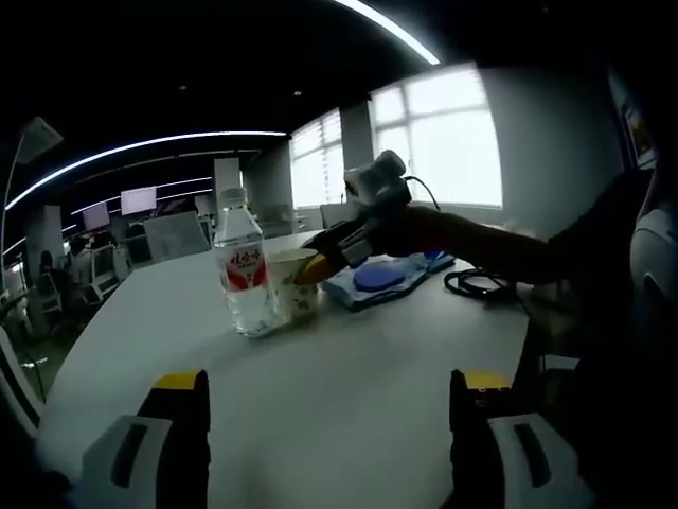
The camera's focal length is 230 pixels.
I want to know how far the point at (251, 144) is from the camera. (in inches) 185.3 inches
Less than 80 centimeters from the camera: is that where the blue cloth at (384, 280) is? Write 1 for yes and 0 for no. 1
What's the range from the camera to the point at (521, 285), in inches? 13.1 inches
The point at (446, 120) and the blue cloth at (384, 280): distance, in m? 2.638 meters
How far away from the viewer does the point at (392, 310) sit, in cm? 31.2 centimeters
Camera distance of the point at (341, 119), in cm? 310.0 centimeters
